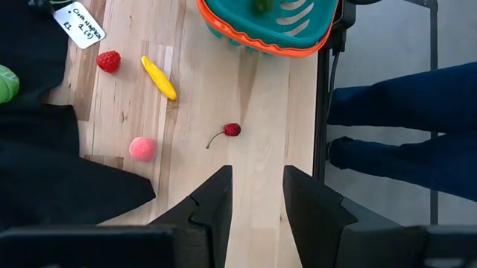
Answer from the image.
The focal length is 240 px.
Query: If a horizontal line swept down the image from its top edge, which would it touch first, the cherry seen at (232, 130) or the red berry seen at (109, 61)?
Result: the red berry
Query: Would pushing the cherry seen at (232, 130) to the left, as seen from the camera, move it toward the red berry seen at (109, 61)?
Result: yes
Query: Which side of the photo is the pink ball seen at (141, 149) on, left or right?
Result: left
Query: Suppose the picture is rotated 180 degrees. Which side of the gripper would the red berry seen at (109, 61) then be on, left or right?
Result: right
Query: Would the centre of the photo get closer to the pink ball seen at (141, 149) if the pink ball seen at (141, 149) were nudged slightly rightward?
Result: yes
